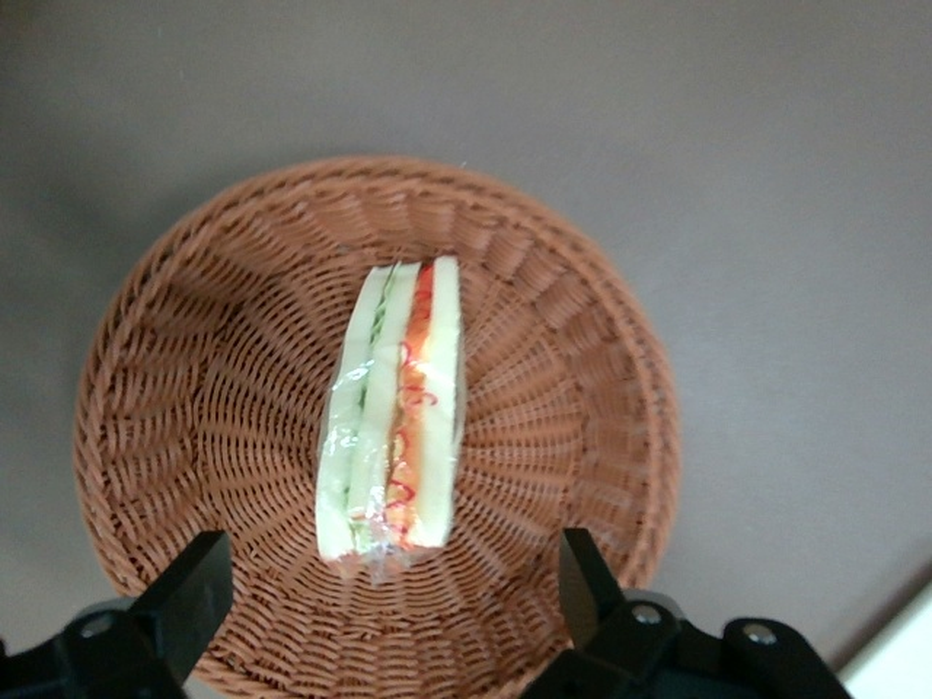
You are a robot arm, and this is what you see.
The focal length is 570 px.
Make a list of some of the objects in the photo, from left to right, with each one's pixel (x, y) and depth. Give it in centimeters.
1. brown wicker basket: [206, 377], 30.0 cm
2. wrapped sandwich: [392, 431], 24.2 cm

